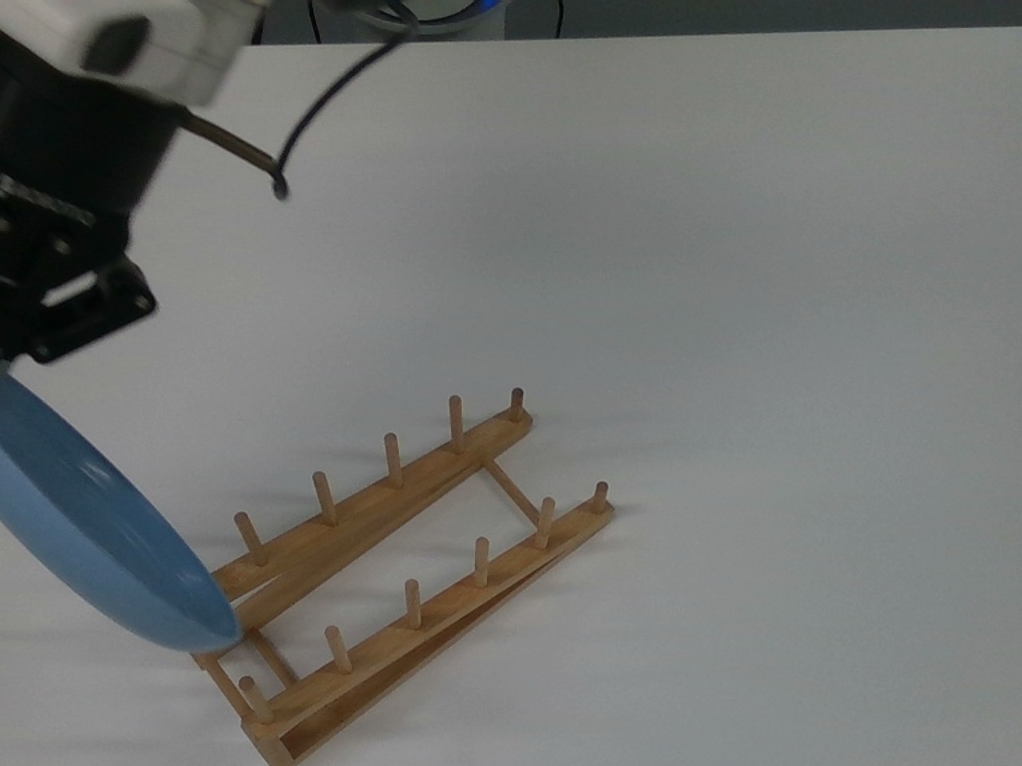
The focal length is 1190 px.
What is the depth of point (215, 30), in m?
0.445
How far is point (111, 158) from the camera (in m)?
0.461
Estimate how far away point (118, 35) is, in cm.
40.5
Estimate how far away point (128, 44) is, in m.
0.415
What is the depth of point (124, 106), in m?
0.450
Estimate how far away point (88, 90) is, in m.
0.442
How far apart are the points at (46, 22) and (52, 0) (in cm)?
0.7
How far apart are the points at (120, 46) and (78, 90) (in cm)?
4.0
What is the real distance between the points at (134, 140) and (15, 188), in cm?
5.7
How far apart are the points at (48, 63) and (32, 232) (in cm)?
7.8
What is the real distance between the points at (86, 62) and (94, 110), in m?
0.047
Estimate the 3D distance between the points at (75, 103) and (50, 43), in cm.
5.8
